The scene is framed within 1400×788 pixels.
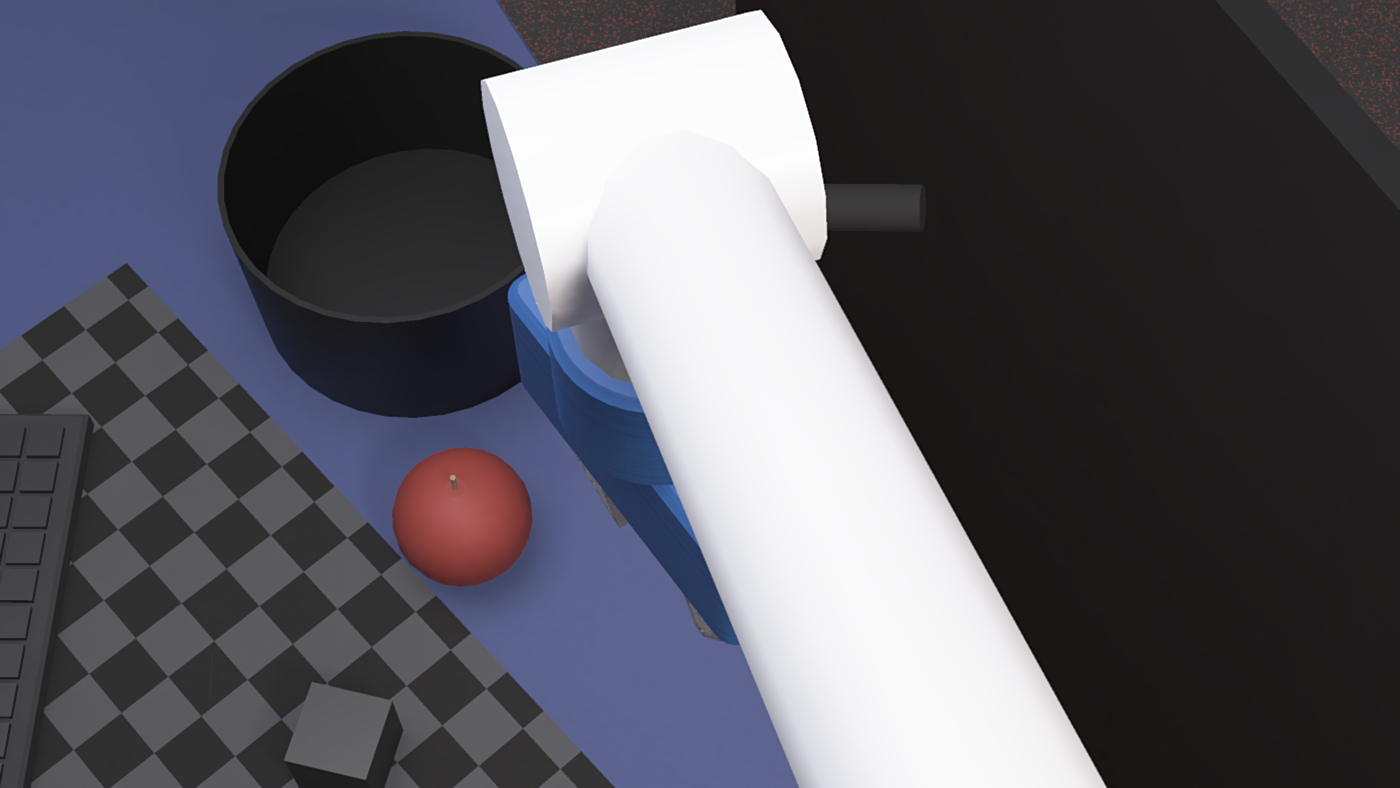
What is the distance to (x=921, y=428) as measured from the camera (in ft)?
5.244

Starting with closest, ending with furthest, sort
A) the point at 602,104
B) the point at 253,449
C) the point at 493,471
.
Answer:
1. the point at 602,104
2. the point at 493,471
3. the point at 253,449

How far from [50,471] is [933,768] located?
72.4 centimetres

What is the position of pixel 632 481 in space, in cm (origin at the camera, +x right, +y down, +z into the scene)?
(-2.1, 2.7, 62.6)

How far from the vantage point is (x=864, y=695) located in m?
0.376

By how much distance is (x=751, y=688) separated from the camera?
0.952 m

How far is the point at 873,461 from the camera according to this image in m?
0.418

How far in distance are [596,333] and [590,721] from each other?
0.409 m

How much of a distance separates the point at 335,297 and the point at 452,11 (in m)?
0.197

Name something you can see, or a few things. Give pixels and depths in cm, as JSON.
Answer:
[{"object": "pot", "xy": [403, 222], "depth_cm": 107.6}]

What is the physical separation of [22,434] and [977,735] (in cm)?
74.3

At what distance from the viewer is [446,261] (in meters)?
1.064

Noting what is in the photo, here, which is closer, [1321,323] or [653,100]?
[653,100]

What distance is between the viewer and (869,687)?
0.376m

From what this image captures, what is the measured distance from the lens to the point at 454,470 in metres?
0.941

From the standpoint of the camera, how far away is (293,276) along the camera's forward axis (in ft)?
3.479

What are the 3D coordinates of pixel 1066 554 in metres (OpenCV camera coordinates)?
(0.256, 0.112, 1.438)

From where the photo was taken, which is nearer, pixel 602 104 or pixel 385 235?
pixel 602 104
